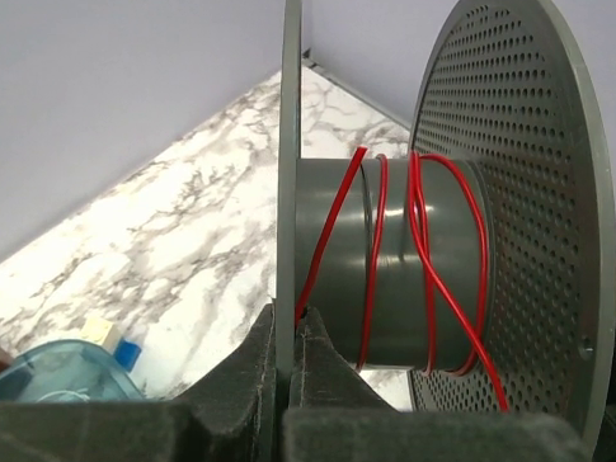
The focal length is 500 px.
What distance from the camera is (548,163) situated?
0.121 meters

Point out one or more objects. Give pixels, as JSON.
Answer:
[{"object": "red cable", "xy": [424, 262]}]

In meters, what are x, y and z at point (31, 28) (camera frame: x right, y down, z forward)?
(-0.316, -0.231, 0.577)

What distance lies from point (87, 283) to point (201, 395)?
2.288ft

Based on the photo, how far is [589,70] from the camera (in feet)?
2.156

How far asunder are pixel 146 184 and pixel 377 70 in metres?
0.462

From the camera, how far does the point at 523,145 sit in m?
0.134

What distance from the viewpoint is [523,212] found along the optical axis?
13.2 centimetres

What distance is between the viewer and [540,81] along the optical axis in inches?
4.97

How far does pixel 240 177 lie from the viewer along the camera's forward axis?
821 millimetres

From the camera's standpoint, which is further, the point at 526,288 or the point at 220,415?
the point at 526,288

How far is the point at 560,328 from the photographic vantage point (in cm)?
11.3

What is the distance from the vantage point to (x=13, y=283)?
706 mm

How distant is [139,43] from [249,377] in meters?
0.708

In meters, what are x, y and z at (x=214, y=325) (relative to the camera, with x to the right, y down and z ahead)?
(-0.129, 0.130, 0.679)

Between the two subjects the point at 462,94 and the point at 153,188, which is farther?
the point at 153,188

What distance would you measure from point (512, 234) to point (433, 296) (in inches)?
1.18

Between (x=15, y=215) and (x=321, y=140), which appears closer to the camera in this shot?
(x=15, y=215)
